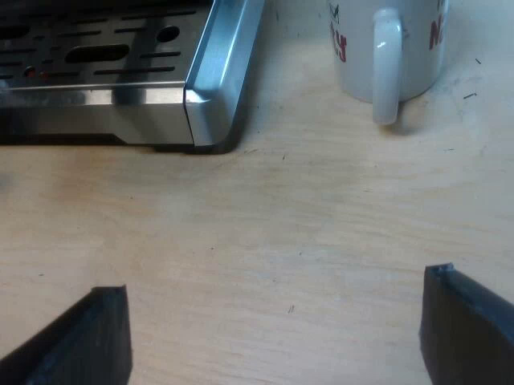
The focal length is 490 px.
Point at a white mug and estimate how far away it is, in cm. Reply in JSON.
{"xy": [391, 48], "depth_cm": 29.6}
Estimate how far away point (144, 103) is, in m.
0.349
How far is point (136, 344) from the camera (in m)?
0.306
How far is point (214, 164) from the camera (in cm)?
37.4
